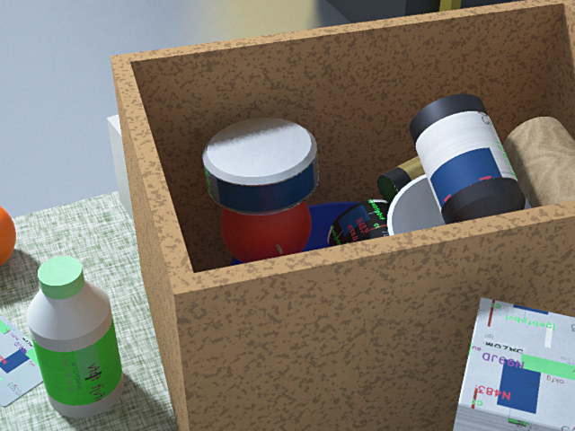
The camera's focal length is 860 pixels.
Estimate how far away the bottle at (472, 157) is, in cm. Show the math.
True size ≈ 5.2 cm
Endpoints: (427, 176), (501, 146)
Size in pixels = √((501 − 427)² + (176 − 146)²) = 80 px
Distance from the camera = focal length × true size / size in pixels = 860 × 5.2 / 80 = 55.9 cm
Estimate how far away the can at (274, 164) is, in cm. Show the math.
True size ≈ 8.1 cm
Endpoints: (206, 174), (317, 158)
Size in pixels = √((317 − 206)² + (174 − 158)²) = 112 px
Distance from the camera = focal length × true size / size in pixels = 860 × 8.1 / 112 = 62.2 cm
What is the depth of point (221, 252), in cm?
76.5
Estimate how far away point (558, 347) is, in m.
0.453
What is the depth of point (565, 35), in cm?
70.9
